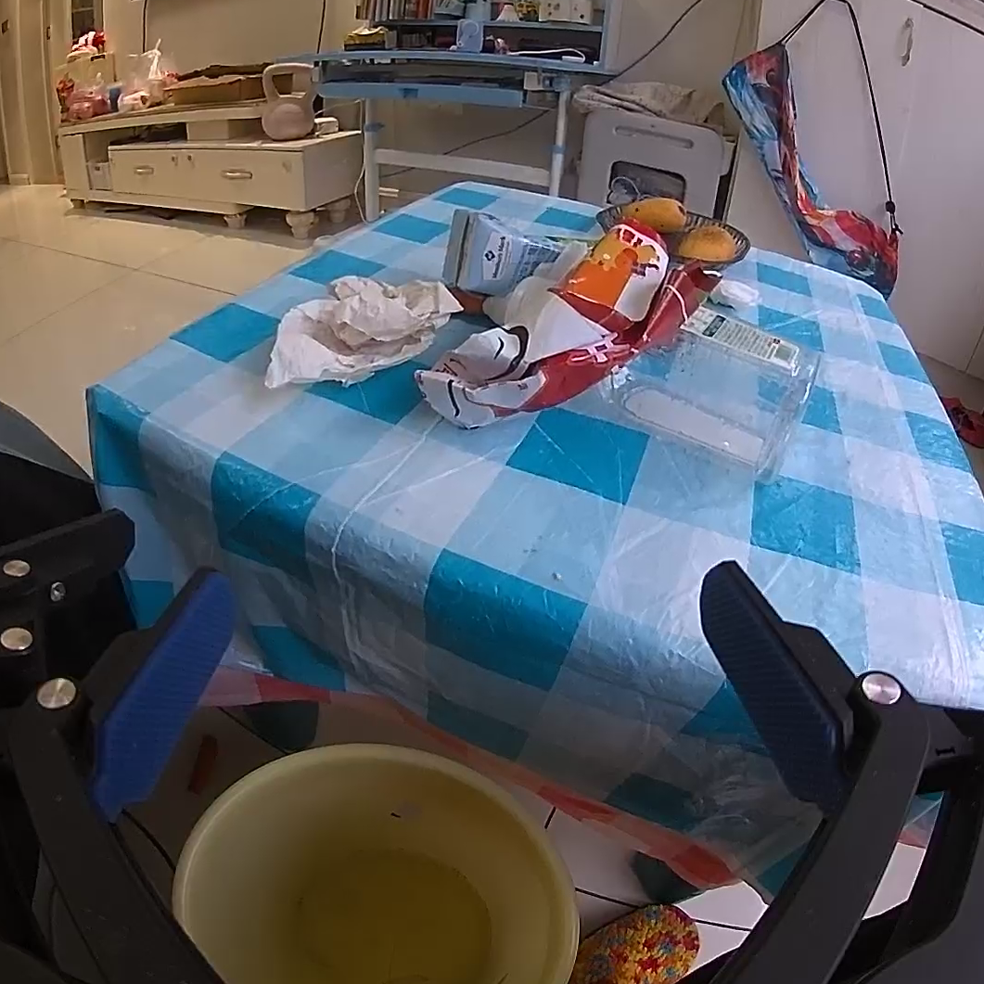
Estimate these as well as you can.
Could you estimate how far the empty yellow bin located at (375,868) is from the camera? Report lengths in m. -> approx. 0.373 metres
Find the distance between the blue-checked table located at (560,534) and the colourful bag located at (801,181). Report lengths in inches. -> approx. 48.9 inches
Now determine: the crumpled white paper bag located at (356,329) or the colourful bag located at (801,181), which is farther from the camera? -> the colourful bag
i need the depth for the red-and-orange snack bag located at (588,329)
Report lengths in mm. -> approx. 219 millimetres
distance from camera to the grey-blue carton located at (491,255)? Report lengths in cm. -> approx. 31.0 centimetres
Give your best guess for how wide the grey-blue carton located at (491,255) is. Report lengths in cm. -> approx. 5.5 centimetres
